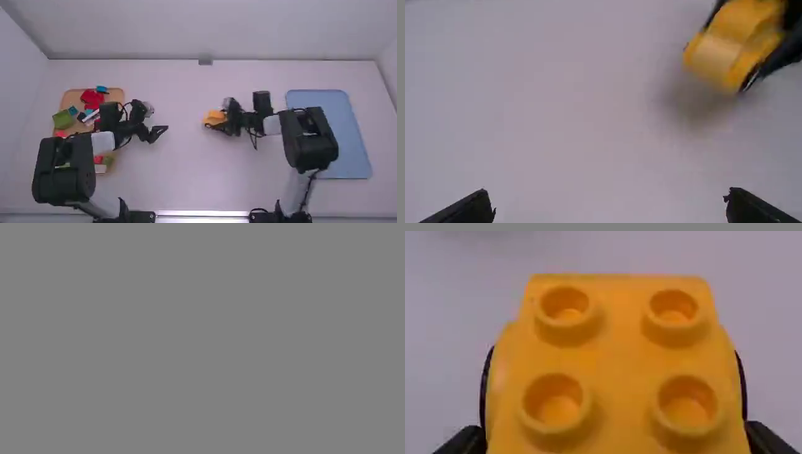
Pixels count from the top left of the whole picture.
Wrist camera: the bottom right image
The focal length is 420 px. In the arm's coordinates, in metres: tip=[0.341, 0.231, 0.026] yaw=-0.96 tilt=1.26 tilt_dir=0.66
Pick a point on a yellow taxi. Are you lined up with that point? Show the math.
Yellow taxi: pixel (617, 445)
Going straight down, the gripper lands at: (617, 448)
Offset right in the picture ≈ 0.004 m
Offset up in the picture ≈ -0.013 m
Picture right, in the arm's axes = (cos(yaw), sin(yaw)) = (cos(-0.96), sin(-0.96)) = (0.574, -0.819)
Picture up, in the arm's axes = (-sin(yaw), cos(yaw)) = (0.819, 0.574)
Move = offset right × picture right + offset up × picture up = 0.004 × (0.574, -0.819) + (-0.013) × (0.819, 0.574) = (-0.008, -0.011) m
New position = tip + move = (0.341, 0.231) + (-0.008, -0.011) = (0.333, 0.220) m
Distance to move = √((-0.008)² + (-0.011)²) = 0.014 m
Lined up (within 0.02 m)? 0.014 < 0.02, so yes
